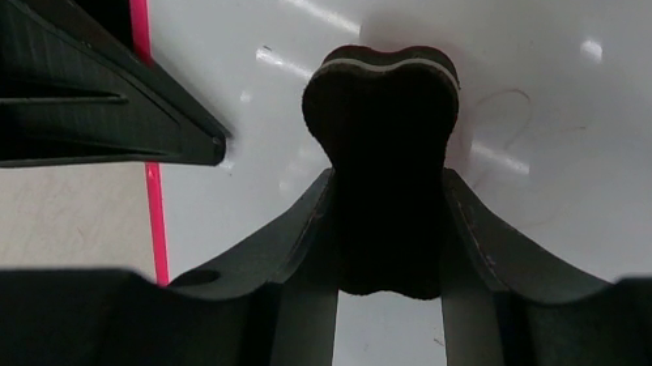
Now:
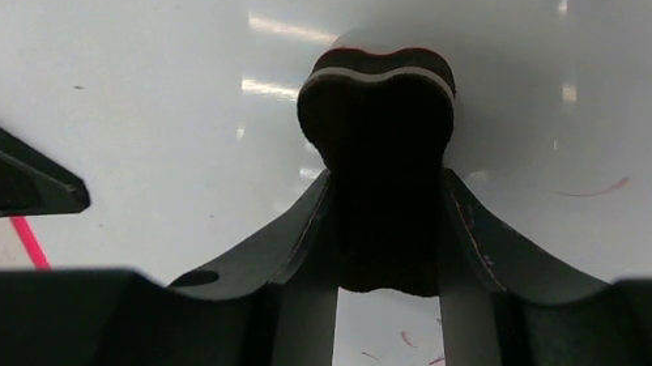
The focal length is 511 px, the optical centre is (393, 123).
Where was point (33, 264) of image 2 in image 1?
[146, 205]
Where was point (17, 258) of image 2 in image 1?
[134, 196]
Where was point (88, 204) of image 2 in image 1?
[222, 158]
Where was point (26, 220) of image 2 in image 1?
[159, 167]
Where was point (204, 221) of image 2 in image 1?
hidden
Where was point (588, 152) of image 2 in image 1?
out of view
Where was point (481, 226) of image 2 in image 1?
on the gripper
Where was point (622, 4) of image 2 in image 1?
out of view
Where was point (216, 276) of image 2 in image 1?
on the gripper
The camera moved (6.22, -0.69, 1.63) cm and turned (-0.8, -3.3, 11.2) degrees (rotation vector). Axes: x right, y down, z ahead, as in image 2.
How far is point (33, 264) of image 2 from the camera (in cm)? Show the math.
Match in image 1: (146, 205)
Lens distortion: small
With the camera's turn undone = (146, 205) rotated by (0.8, 3.3, -11.2) degrees = (201, 238)
Parallax in x = 201 − 33 = 168 px
Pixels from centre = 201 − 393 = -192 px
Depth = (focal length × move right − pixels from centre × move ahead) / parallax = (511 × 6.22 − (-192) × 1.63) / 168 = (3178.42 − (-312.96)) / 168 = 3491.38 / 168 = 20.8 cm
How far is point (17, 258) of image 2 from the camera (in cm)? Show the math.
Match in image 1: (134, 196)
Lens distortion: small
With the camera's turn undone = (134, 196) rotated by (0.8, 3.3, -11.2) degrees = (188, 232)
Parallax in x = 188 − 17 = 171 px
Pixels from centre = 188 − 393 = -205 px
Depth = (focal length × move right − pixels from centre × move ahead) / parallax = (511 × 6.22 − (-205) × 1.63) / 171 = (3178.42 − (-334.15)) / 171 = 3512.57 / 171 = 20.5 cm
